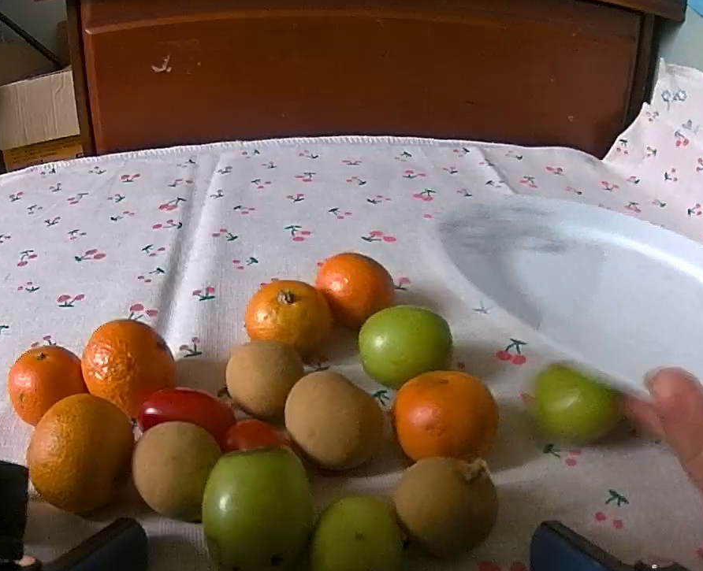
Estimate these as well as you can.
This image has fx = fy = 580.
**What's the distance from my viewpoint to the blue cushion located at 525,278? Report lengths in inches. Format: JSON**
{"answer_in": null}

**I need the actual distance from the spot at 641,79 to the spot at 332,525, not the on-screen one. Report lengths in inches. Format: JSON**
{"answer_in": 18.2}

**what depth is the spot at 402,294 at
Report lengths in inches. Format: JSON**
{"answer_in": 10.5}

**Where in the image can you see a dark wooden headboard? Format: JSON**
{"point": [362, 42]}

